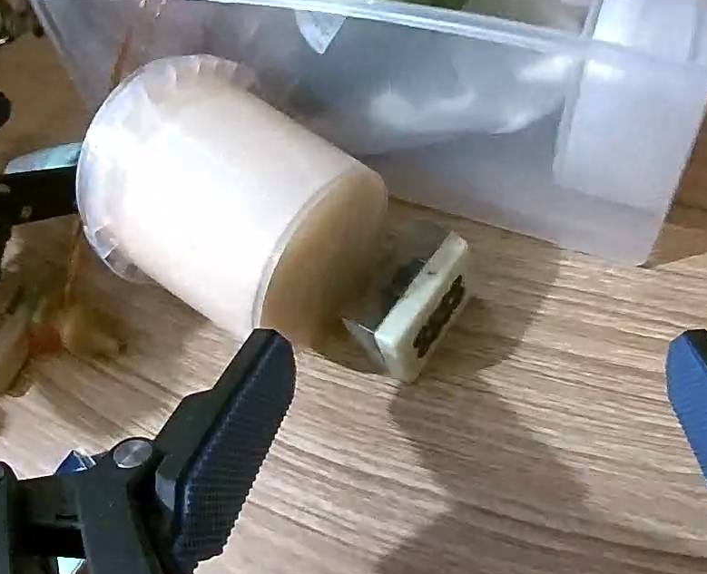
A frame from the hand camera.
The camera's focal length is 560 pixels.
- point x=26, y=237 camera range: 8 inches.
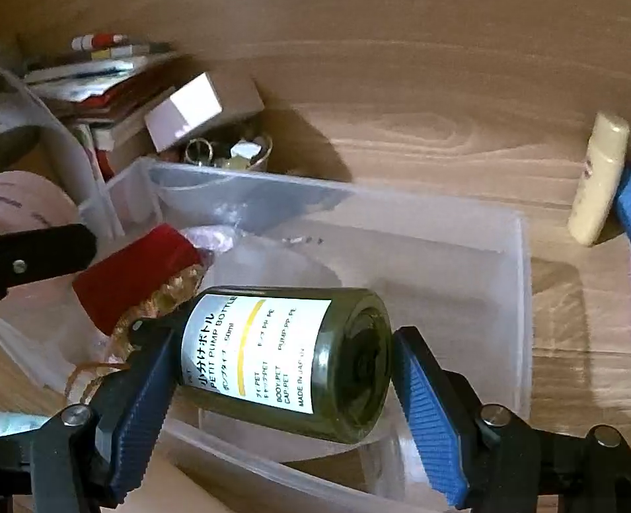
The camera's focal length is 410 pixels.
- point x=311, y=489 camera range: 4 inches.
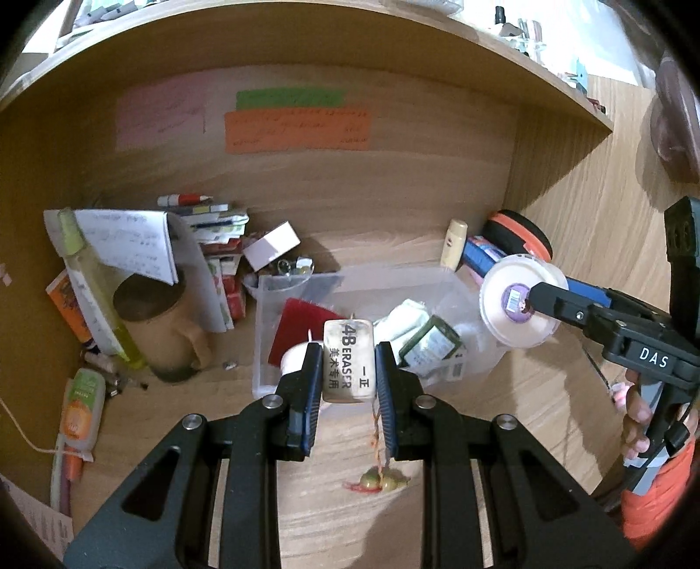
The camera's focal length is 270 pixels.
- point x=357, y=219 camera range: 17 inches.
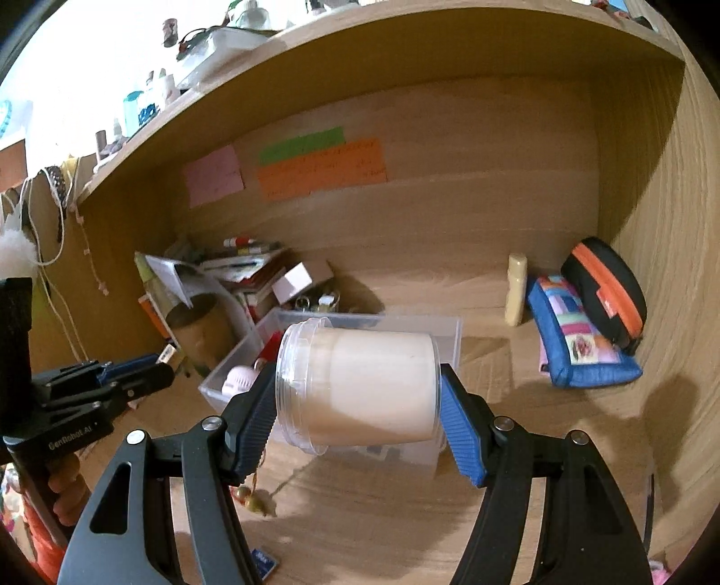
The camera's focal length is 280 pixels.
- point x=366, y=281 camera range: 18 inches.
